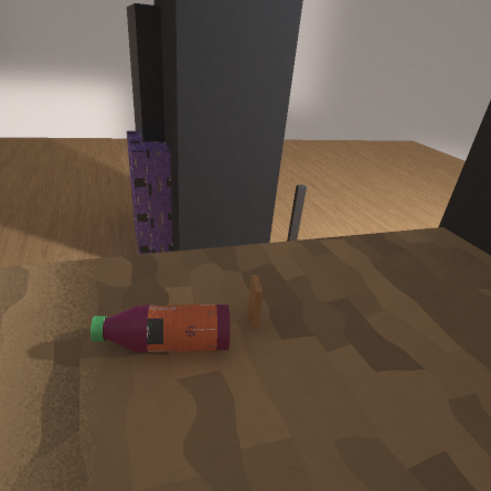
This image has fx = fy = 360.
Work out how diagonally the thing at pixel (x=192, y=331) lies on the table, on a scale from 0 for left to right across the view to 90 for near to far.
Roughly 6°.
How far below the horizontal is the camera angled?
Roughly 29°.
